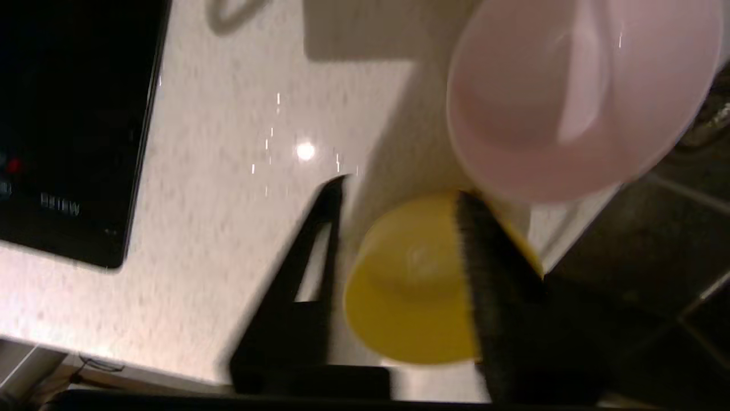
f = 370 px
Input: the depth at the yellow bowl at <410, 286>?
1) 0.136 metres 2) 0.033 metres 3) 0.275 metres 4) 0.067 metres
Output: 3) 0.275 metres
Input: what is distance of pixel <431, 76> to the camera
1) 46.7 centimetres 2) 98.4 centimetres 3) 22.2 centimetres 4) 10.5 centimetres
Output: 3) 22.2 centimetres
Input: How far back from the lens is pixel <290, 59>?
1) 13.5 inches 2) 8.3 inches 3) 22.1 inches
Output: 2) 8.3 inches
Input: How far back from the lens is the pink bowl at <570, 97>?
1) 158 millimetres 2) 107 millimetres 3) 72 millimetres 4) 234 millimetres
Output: 4) 234 millimetres
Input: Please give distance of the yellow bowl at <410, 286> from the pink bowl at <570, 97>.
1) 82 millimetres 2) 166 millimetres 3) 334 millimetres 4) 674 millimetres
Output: 2) 166 millimetres
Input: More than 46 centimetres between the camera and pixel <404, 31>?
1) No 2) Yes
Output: 1) No
